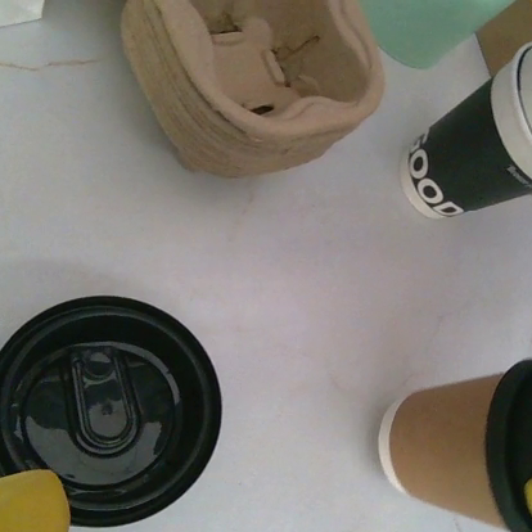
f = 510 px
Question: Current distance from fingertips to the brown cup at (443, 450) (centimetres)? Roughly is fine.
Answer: Approx. 17 cm

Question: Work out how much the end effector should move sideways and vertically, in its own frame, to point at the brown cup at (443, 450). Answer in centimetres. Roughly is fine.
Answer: Right by 6 cm / down by 10 cm

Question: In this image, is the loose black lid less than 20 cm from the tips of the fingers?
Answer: Yes

